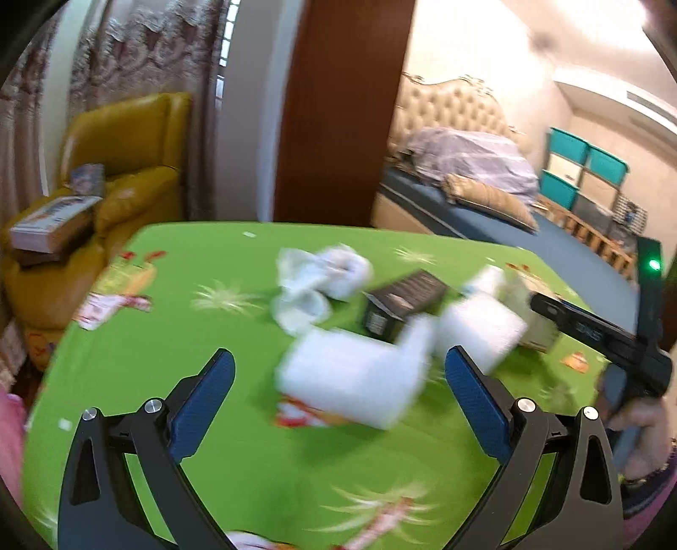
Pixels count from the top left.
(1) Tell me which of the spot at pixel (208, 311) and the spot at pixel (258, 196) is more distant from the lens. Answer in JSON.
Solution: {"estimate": "spot at pixel (258, 196)"}
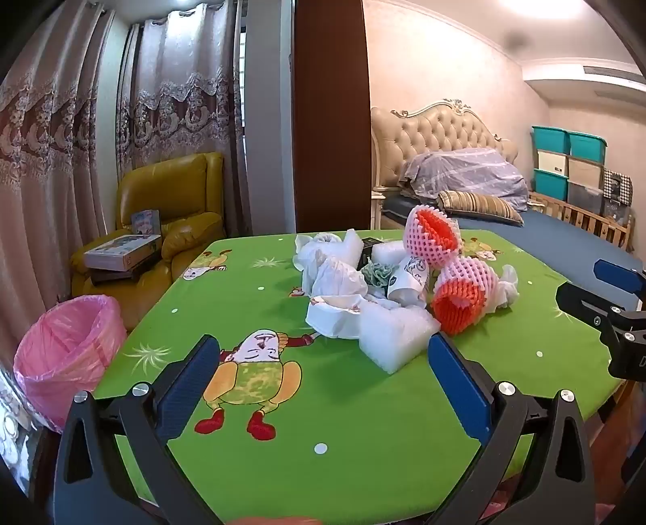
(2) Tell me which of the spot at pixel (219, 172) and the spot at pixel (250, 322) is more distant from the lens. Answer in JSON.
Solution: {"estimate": "spot at pixel (219, 172)"}
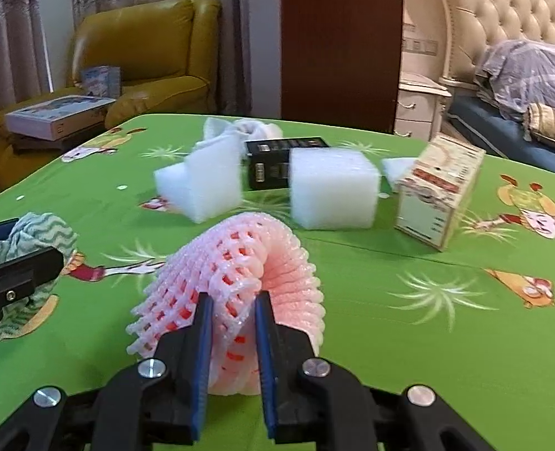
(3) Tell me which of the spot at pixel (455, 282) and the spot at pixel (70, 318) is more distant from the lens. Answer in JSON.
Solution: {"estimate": "spot at pixel (455, 282)"}
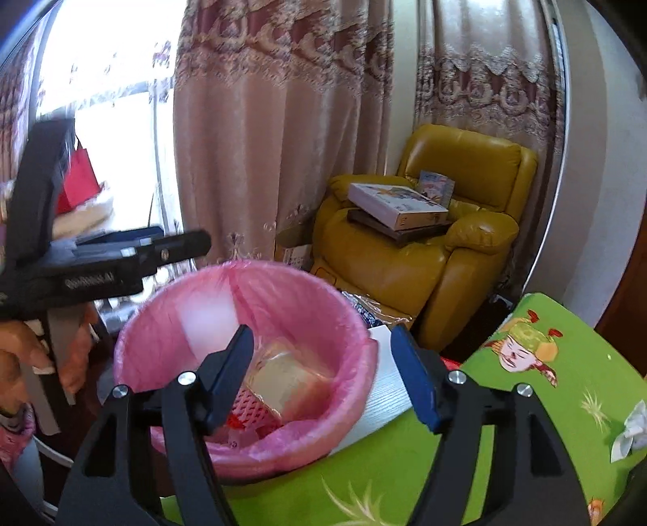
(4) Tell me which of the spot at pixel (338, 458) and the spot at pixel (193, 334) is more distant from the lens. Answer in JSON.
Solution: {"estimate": "spot at pixel (193, 334)"}
